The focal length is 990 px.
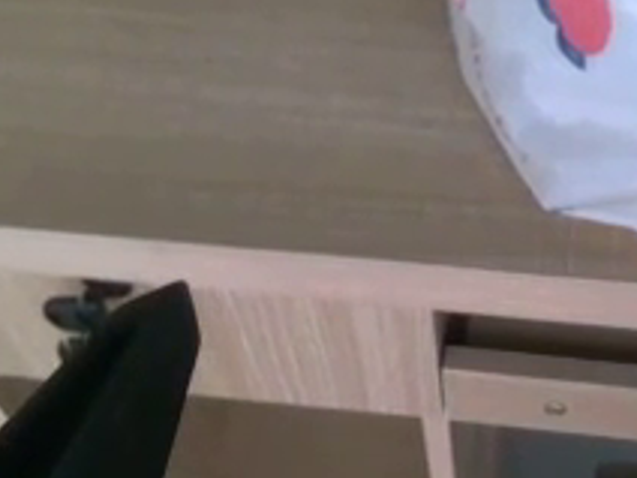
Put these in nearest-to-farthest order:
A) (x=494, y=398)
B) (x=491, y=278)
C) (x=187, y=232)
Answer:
1. (x=491, y=278)
2. (x=187, y=232)
3. (x=494, y=398)

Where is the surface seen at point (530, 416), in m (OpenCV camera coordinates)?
(0.106, 0.089, 0.485)

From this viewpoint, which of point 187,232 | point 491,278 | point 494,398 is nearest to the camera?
point 491,278

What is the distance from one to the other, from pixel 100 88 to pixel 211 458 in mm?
602

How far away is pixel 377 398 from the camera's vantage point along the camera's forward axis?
19.54 inches

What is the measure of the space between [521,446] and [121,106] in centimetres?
76.3

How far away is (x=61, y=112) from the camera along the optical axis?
1.504 ft

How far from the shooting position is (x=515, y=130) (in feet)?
1.200

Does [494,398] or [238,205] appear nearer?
[238,205]

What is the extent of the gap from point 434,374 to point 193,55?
0.597ft

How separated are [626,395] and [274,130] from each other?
0.202 metres

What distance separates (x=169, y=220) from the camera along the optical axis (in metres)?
0.409

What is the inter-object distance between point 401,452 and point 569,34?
72.3 centimetres

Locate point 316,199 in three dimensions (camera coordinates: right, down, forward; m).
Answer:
(0.001, -0.014, 0.406)

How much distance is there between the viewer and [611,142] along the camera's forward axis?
33.8cm

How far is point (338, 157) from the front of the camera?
420 millimetres

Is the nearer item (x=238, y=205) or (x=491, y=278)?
(x=491, y=278)

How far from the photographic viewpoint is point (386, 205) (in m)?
0.399

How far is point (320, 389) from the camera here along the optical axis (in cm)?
50.2

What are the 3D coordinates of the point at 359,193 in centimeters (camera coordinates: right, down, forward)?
(1.7, -1.7, 40.6)

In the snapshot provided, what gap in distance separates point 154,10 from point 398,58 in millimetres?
121

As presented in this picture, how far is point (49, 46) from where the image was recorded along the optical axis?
48.8 centimetres
